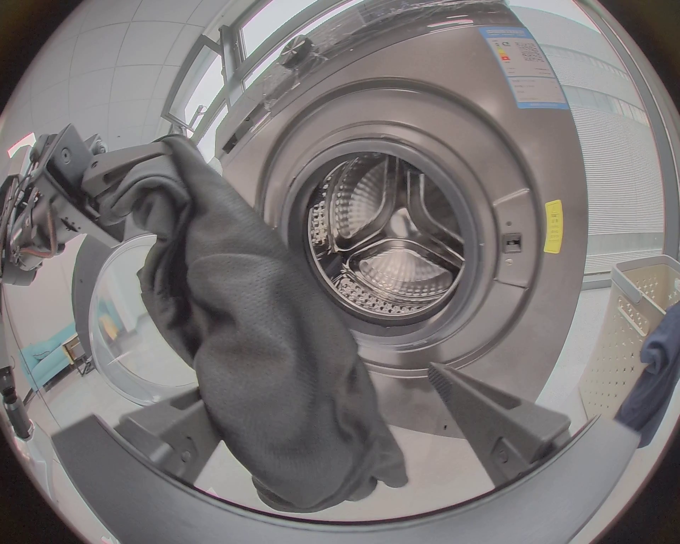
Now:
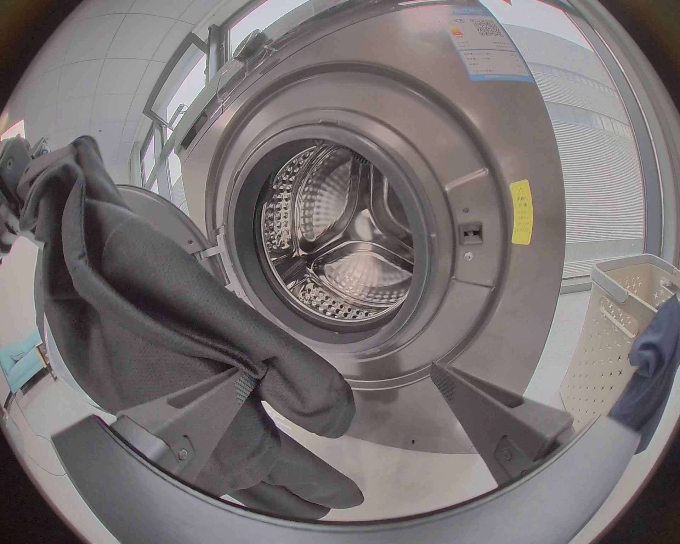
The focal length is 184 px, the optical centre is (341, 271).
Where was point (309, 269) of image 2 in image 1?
[345, 265]
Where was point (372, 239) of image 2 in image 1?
[407, 236]
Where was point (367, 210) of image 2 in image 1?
[404, 209]
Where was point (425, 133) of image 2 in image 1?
[477, 154]
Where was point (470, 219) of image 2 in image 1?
[512, 231]
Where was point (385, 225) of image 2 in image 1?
[421, 223]
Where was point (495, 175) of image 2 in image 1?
[534, 192]
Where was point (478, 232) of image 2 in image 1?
[518, 241]
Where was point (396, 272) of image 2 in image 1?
[428, 266]
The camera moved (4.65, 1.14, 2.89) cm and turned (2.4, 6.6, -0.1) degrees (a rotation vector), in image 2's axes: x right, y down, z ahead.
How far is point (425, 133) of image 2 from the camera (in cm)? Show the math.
Match in image 1: (477, 154)
Lens distortion: too large to triangulate
Depth by eye ≈ 13.3 cm
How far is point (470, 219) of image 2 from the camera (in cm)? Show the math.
Match in image 1: (512, 231)
Lens distortion: too large to triangulate
Depth by eye ≈ 14.2 cm
